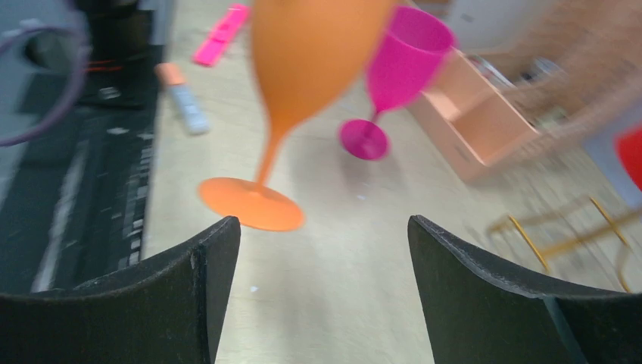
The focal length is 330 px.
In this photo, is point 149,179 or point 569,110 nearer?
point 149,179

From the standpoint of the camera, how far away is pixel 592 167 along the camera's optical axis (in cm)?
56.7

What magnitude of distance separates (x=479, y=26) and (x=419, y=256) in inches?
20.30

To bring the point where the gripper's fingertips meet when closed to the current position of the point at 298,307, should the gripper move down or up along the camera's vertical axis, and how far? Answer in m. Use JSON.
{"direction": "down", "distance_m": 0.097}

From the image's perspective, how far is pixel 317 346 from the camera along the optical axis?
291 mm

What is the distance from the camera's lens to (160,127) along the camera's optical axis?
381mm

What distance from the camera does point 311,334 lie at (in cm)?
29.6

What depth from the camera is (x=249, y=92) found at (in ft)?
1.484

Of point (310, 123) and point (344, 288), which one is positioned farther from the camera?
point (310, 123)

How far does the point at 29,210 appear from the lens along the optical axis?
0.285 metres

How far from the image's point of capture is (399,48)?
304mm

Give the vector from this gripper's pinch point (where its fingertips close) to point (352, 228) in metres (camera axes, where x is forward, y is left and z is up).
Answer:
(0.221, -0.030, -0.031)

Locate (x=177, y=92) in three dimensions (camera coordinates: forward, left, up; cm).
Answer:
(40.0, 18.3, 11.7)

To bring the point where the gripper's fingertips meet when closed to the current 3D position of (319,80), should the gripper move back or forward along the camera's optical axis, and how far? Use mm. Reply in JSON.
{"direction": "forward", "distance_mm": 33}

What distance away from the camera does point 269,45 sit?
0.176 m

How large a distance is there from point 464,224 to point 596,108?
0.267 metres

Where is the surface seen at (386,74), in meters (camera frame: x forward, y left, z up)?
(0.329, -0.059, 0.113)

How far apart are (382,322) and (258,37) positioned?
271 millimetres

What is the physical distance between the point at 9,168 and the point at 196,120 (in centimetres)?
17.5

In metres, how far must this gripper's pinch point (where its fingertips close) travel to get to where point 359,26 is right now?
0.103

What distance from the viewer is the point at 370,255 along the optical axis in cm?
35.7

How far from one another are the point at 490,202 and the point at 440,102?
0.558ft

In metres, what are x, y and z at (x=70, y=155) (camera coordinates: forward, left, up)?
(0.325, 0.257, 0.032)

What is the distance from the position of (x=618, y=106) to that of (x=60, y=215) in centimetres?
72.1

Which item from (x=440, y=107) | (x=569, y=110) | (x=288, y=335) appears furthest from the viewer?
(x=569, y=110)

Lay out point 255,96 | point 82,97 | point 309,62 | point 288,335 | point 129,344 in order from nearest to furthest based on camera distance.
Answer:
point 129,344
point 309,62
point 288,335
point 82,97
point 255,96

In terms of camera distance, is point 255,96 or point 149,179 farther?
point 255,96
